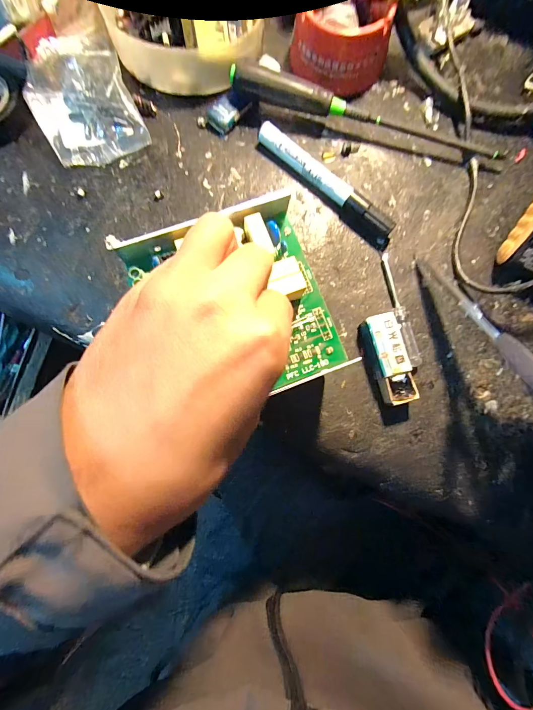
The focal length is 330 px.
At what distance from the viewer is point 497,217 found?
0.283 meters

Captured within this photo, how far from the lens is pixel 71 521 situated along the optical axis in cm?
8.0

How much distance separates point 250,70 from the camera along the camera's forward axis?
26.5 centimetres

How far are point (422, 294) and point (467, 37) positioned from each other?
10.57 inches

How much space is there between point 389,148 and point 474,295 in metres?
0.152

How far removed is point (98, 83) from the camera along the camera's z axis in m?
0.277

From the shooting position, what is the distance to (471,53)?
313 mm

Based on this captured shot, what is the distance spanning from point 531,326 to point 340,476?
23.8cm

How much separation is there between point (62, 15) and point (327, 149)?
0.769 feet

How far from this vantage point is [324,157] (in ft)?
0.945

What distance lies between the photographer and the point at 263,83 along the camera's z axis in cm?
26.8

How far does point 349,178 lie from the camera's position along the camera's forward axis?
0.941 feet

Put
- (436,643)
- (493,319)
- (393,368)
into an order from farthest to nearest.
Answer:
(436,643), (493,319), (393,368)

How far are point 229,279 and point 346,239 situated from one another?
18.9 centimetres

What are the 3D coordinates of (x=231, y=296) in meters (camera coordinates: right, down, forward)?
(-0.012, -0.020, 0.113)

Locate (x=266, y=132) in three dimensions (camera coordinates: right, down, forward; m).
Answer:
(0.000, -0.187, 0.276)

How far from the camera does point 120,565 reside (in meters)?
0.087

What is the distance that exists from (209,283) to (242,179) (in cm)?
21.1

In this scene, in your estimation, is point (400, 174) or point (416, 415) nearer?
point (416, 415)

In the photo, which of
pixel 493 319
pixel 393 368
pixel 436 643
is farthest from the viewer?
pixel 436 643

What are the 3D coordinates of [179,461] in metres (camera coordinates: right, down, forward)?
(-0.027, 0.033, 0.100)

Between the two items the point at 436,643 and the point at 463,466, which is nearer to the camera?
the point at 463,466
